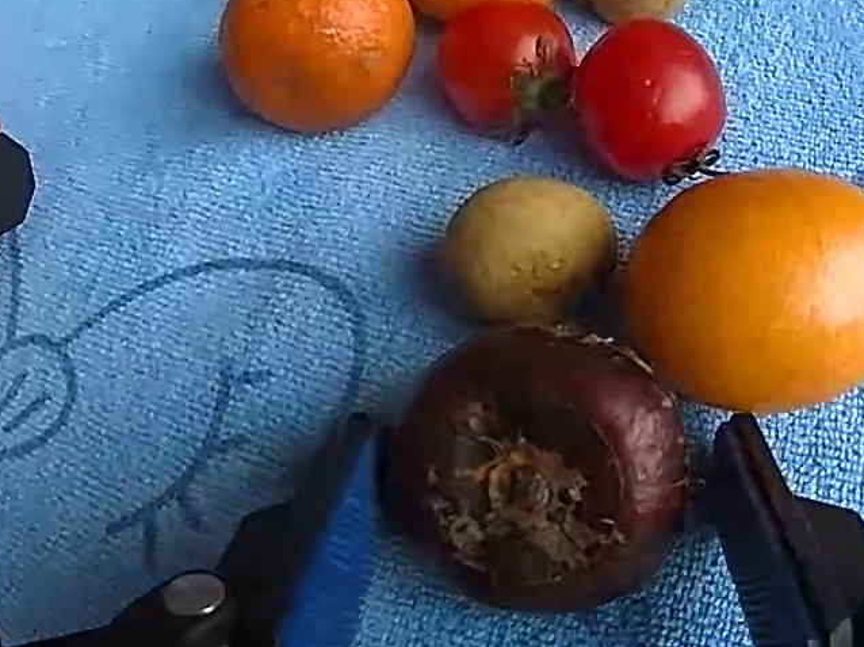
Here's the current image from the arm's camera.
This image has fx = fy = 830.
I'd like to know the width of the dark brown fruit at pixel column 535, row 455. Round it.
4 cm
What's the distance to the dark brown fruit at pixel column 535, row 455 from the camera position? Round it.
About 10 cm from the camera.
